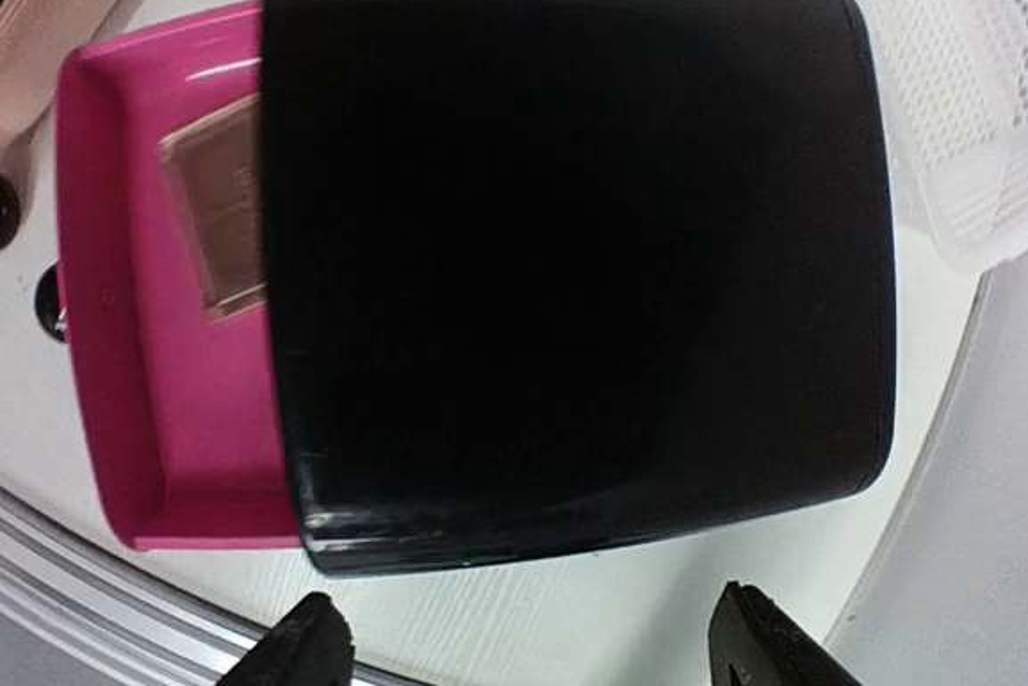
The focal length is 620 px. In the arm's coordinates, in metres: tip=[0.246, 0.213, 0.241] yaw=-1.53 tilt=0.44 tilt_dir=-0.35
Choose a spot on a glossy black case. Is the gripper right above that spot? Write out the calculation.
Glossy black case: at (579, 239)
Where the gripper would land: (488, 496)
Offset right in the image ≈ 0.025 m
Offset up in the image ≈ 0.067 m
Image right, in the arm's axes = (cos(yaw), sin(yaw)) = (cos(-1.53), sin(-1.53)) = (0.041, -0.999)
Image up, in the arm's axes = (-sin(yaw), cos(yaw)) = (0.999, 0.041)
Move = offset right · image right + offset up · image up = 0.025 · (0.041, -0.999) + 0.067 · (0.999, 0.041) = (0.068, -0.022) m
New position = tip + move = (0.246, 0.213) + (0.068, -0.022) = (0.314, 0.191) m
Distance to move = √(0.068² + (-0.022)²) = 0.071 m
Lined up (within 0.02 m)? 0.071 ≥ 0.02, so no
